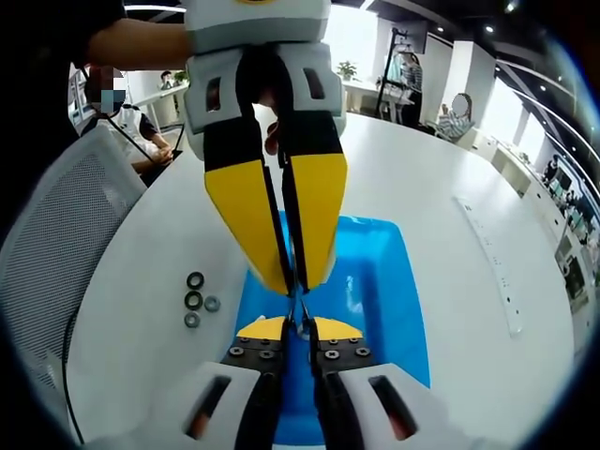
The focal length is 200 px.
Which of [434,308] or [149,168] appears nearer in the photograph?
[434,308]

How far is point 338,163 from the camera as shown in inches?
2.65

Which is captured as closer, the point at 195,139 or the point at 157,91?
the point at 195,139

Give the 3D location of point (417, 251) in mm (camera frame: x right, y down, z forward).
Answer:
(144, 28, 214)

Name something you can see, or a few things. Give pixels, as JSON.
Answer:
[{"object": "tweezers", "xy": [297, 301]}]

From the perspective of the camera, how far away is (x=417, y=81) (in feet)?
4.068

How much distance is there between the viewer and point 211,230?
0.215m

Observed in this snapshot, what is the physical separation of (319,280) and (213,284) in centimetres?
14.1

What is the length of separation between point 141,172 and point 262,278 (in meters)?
0.883

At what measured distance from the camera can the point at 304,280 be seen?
0.221ft

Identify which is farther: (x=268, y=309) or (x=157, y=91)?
(x=157, y=91)

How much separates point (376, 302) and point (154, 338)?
21.0 cm

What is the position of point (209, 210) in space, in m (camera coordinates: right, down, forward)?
(-0.118, -0.025, 0.236)

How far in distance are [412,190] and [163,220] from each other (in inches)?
15.38

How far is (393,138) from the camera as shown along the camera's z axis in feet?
1.583

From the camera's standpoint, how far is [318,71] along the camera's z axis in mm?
76

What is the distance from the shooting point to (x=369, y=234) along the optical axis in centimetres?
17.3

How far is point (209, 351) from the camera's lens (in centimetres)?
12.8
